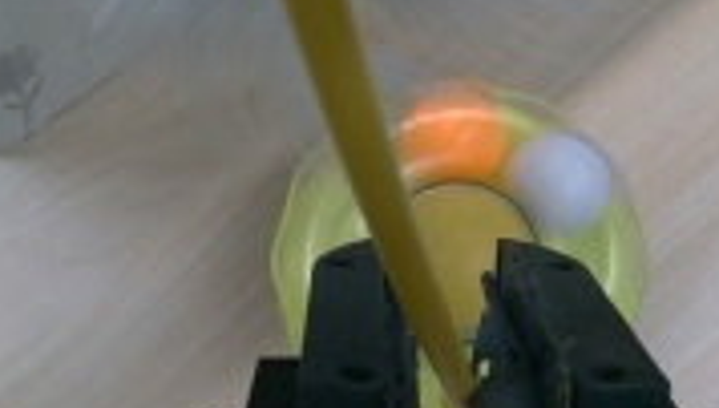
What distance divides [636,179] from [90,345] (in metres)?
0.165

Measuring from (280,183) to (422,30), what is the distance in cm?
6.2

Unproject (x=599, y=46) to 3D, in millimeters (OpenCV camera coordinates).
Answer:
(71, -46, 264)

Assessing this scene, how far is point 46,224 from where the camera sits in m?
0.259

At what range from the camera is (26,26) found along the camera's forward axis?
21.3 cm

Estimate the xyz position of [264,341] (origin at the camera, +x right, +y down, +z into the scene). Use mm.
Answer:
(-27, 40, 250)

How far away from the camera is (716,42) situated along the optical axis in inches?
10.35

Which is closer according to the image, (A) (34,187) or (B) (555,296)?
(B) (555,296)

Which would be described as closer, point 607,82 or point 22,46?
point 22,46

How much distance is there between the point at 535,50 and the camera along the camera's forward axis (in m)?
0.264

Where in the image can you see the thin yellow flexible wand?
(329, 46)

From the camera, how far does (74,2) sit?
219 millimetres

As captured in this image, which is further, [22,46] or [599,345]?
[22,46]

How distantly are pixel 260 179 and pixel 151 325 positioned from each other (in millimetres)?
53

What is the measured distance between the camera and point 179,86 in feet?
0.872

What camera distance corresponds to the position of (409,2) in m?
0.268

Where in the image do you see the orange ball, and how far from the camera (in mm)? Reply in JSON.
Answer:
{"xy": [454, 135], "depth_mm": 190}

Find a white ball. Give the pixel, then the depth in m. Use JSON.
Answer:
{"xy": [563, 183], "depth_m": 0.186}

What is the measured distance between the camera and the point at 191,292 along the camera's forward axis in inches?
9.99

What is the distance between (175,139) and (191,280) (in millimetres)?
42
